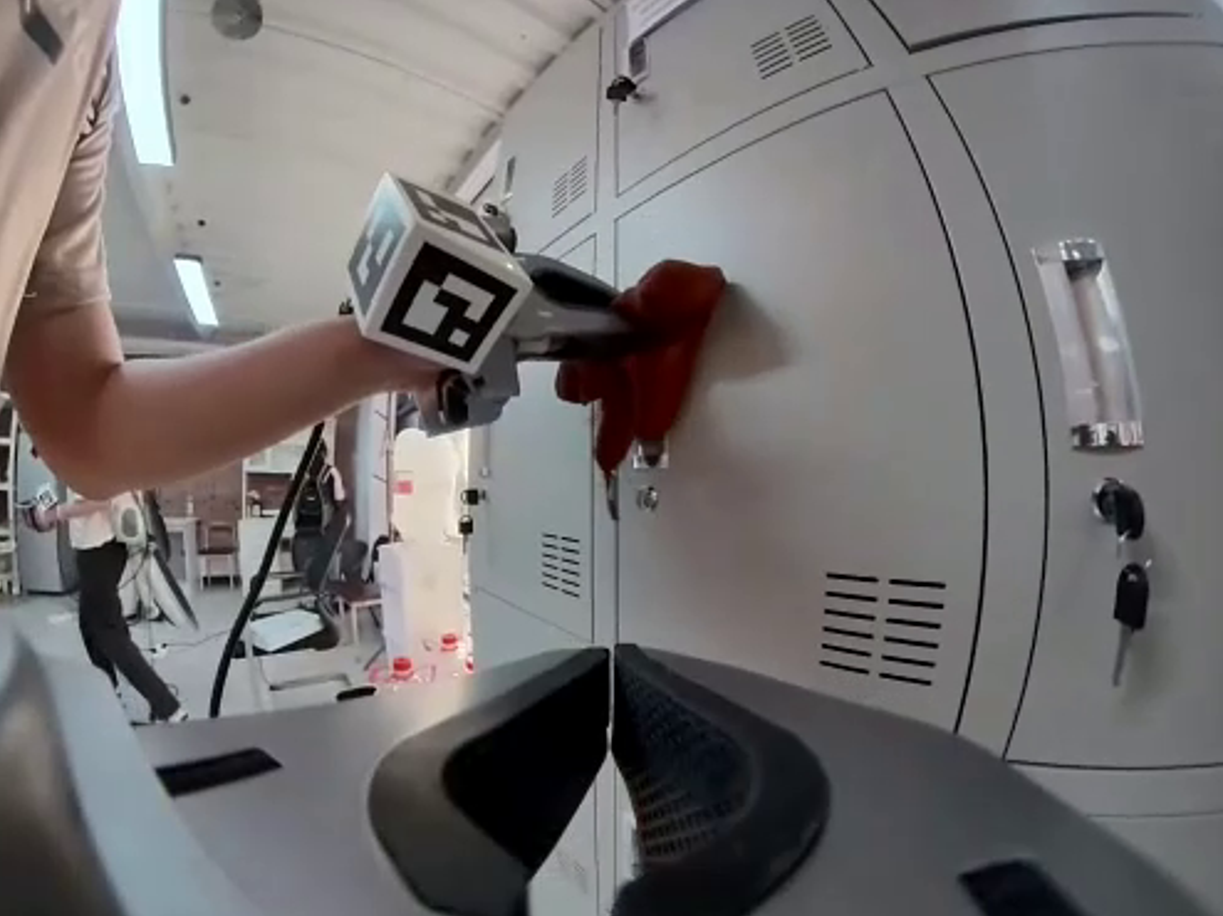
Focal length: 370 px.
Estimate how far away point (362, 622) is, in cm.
231.4
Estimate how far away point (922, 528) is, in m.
0.164
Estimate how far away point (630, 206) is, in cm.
32.9
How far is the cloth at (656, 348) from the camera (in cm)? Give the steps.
Actual size ≈ 14.6 cm
Opposite edges: (599, 418), (720, 271)
Size in pixels = √((720 − 599)² + (418 − 271)²) = 190 px
Distance = focal length × actual size / size in pixels = 370 × 14.6 / 190 = 28.4 cm
